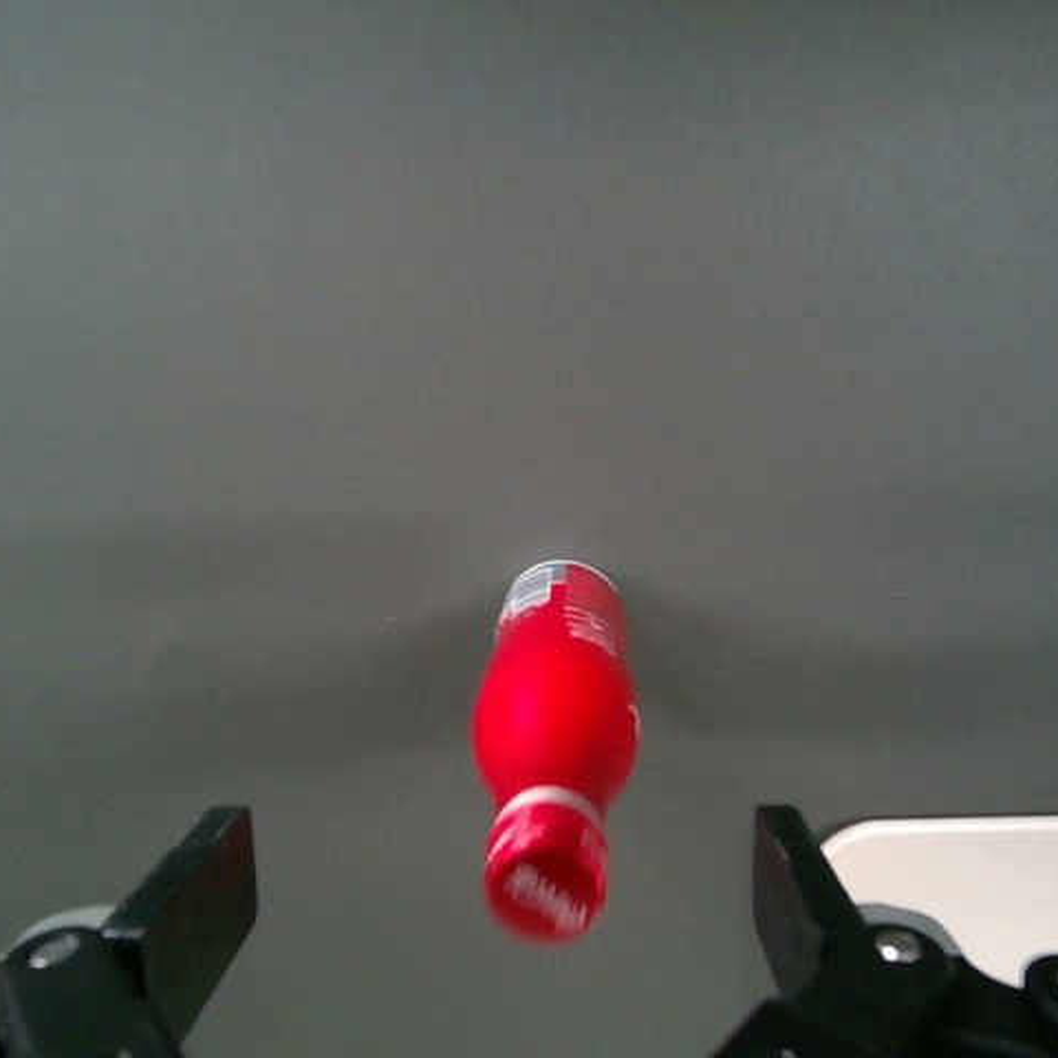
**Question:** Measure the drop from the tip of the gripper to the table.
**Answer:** 197 mm.

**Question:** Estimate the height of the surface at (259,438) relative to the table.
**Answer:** 0 mm.

